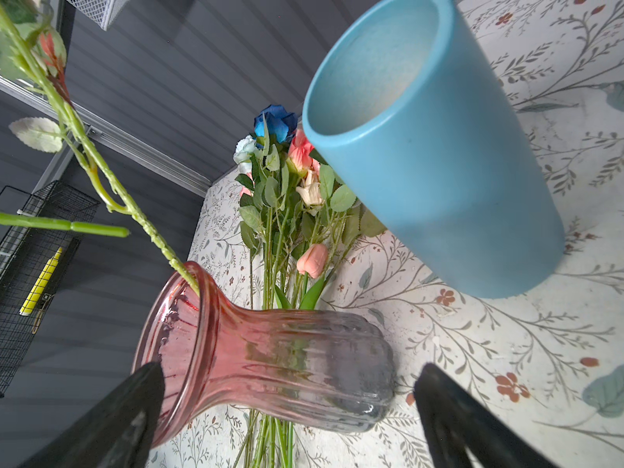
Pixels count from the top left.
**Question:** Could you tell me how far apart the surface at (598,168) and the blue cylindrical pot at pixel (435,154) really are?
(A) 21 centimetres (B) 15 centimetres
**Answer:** A

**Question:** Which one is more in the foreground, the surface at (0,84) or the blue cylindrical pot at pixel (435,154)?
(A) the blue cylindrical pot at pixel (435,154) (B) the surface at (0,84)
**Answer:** A

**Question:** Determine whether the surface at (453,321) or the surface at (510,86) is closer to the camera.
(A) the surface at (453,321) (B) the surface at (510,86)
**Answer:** A

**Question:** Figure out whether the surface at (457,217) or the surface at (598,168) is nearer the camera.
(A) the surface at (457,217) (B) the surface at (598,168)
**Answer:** A

